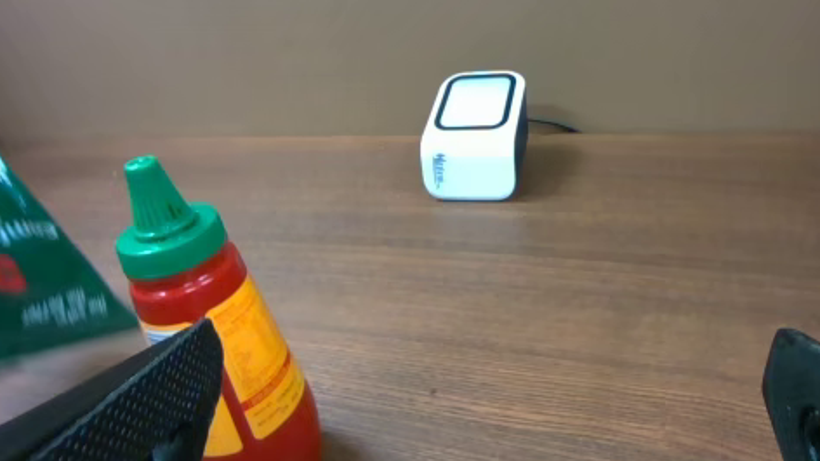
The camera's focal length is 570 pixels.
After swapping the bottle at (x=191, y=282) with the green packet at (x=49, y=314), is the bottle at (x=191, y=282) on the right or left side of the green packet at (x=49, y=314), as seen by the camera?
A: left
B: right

A

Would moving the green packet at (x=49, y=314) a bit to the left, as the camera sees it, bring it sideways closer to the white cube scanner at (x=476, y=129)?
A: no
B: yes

A

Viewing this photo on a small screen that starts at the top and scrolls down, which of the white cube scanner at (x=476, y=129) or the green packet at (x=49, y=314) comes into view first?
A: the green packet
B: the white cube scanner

B

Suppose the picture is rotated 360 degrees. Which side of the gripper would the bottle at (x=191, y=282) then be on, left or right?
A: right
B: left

B

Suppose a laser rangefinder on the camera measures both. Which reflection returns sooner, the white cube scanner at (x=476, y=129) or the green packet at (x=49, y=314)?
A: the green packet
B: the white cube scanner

A

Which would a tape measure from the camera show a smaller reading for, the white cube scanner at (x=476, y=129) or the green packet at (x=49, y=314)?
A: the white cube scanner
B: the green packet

B

